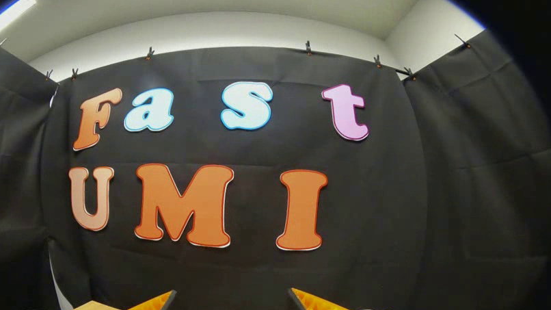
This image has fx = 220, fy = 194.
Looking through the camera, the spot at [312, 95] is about 84.6 centimeters away.
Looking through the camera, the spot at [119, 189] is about 66.2 centimeters away.
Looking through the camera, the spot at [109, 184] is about 66.0 centimeters away.
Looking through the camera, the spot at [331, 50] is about 100.3 centimeters away.
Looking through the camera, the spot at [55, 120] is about 66.3 centimeters away.
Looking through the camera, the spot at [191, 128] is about 75.4 centimeters away.
